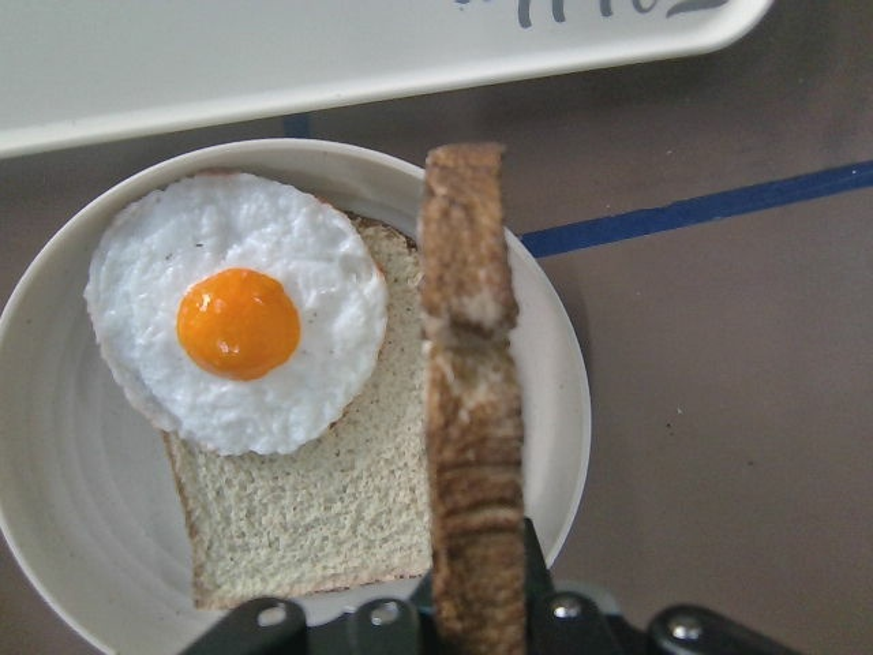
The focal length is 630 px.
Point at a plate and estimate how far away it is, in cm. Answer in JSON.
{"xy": [55, 450], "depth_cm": 20.9}
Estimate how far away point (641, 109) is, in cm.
22.8
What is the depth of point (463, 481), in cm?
9.6
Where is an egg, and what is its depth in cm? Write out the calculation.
Pixel: (239, 321)
Edge pixels: (92, 254), (374, 366)
Size in pixels = √((374 - 92)² + (366 - 254)²) = 303 px
Real size ≈ 9.2 cm
Distance from the camera = focal length · real size / size in pixels = 630 · 9.2 / 303 = 19.1 cm
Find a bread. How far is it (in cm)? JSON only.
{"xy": [472, 411], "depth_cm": 9.5}
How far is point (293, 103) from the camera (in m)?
0.21
